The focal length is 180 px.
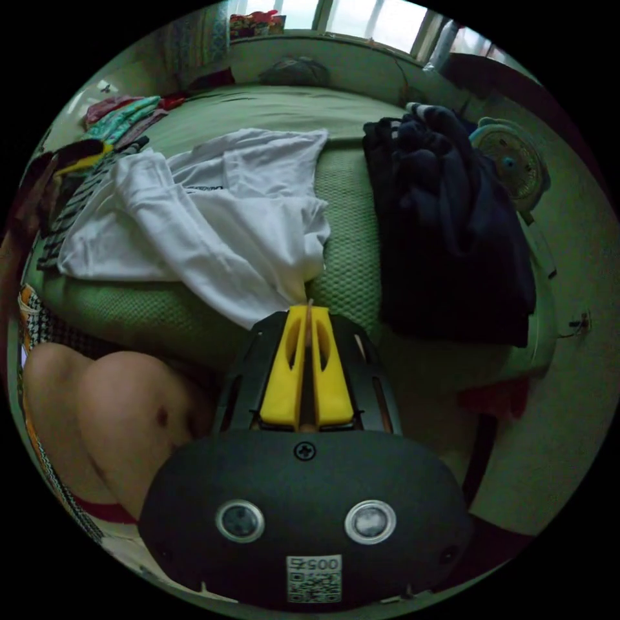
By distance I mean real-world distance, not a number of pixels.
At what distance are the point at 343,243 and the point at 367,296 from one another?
7.5cm

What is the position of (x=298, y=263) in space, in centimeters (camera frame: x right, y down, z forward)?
(-1.3, -5.1, 17.2)

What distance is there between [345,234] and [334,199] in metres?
0.07

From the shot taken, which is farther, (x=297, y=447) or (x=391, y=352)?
(x=391, y=352)

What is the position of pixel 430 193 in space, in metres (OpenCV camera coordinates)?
(0.095, -0.098, 0.107)

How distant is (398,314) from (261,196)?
0.25 m

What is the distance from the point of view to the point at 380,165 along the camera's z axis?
175mm

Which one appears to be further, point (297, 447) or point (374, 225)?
point (374, 225)

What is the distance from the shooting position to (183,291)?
188 millimetres

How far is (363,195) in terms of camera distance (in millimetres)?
246

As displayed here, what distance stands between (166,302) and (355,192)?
1.034ft

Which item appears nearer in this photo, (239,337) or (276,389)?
(276,389)

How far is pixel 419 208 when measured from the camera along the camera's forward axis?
0.356 ft

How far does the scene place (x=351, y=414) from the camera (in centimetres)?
6.1

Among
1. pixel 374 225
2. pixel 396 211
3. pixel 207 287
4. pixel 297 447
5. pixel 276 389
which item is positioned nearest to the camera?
pixel 297 447

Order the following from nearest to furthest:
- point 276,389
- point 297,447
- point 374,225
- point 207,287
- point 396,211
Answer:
point 297,447
point 276,389
point 396,211
point 207,287
point 374,225

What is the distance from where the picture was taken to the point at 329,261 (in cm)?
20.7

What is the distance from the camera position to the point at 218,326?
0.619ft

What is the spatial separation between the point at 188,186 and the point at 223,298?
9.61 inches

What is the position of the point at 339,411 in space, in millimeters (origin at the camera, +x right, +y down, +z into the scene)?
(10, 36, 62)

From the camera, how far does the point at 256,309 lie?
0.597 ft

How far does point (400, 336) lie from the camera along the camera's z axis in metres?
0.19
